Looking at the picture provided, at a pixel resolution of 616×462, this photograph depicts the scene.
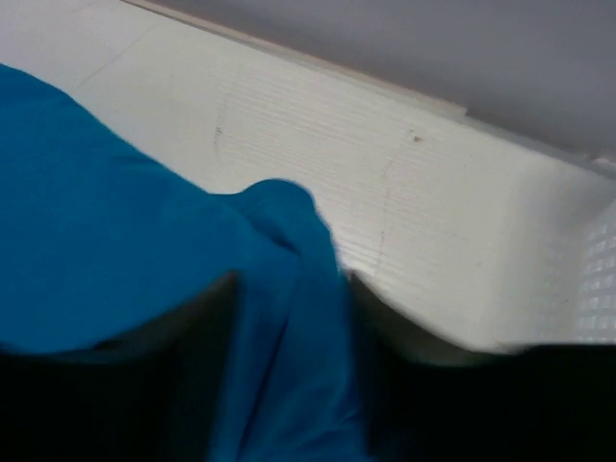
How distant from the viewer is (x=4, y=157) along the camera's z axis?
0.712 feet

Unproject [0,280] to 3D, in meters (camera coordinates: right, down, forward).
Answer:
(-0.172, 0.024, 0.208)

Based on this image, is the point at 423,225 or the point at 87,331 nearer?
the point at 87,331

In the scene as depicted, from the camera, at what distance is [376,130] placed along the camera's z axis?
0.831ft

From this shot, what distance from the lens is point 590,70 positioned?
20.0 centimetres

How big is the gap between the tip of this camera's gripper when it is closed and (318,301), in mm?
50

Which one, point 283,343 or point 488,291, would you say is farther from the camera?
point 488,291

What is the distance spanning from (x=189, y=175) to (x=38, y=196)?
0.086 metres

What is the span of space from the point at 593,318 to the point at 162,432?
10.15 inches

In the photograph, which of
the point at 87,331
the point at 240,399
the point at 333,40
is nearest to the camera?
the point at 240,399

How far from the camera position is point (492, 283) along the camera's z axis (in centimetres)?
23.6

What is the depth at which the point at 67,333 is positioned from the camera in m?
0.202

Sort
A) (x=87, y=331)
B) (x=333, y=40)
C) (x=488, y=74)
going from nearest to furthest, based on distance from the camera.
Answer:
1. (x=87, y=331)
2. (x=488, y=74)
3. (x=333, y=40)

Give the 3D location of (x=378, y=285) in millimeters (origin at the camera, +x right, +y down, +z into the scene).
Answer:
(44, 30, 236)

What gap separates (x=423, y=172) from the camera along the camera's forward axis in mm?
248

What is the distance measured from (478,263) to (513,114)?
0.336 feet

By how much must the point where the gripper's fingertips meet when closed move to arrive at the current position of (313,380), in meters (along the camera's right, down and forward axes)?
(0.009, 0.054, 0.034)

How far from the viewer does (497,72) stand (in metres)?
0.222

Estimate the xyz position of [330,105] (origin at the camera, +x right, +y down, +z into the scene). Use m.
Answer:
(0.015, -0.090, 0.256)

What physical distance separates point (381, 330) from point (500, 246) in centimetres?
18.8

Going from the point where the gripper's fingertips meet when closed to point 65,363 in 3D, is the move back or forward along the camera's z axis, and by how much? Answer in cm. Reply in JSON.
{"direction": "back", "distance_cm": 10.8}

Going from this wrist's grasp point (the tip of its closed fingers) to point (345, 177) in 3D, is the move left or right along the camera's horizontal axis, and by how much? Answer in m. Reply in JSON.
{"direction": "right", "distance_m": 0.030}

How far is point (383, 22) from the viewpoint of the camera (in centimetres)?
21.9

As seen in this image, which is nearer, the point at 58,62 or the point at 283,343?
the point at 283,343

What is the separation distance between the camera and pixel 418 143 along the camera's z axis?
0.252m

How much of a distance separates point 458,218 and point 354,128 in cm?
9.0

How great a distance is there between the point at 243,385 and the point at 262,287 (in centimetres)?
4.8
